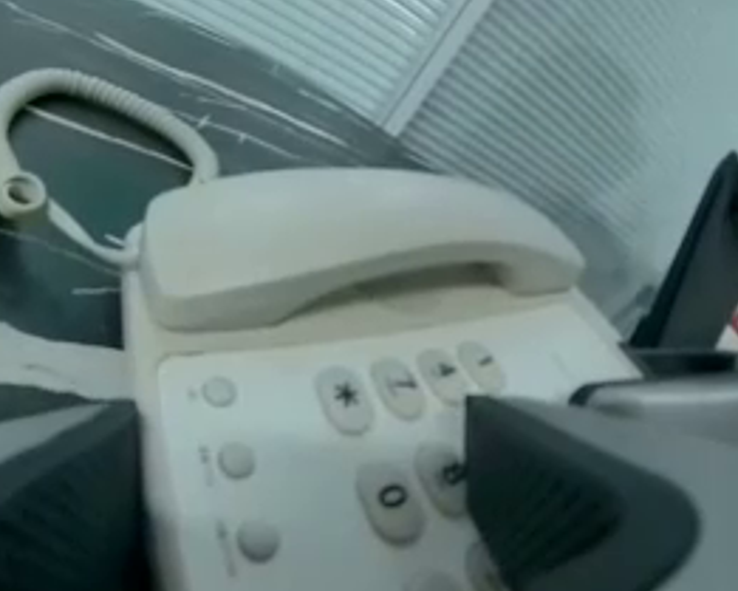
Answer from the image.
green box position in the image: can't see any green box
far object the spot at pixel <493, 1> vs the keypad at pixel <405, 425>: the spot at pixel <493, 1>
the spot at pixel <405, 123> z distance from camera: 0.679 m
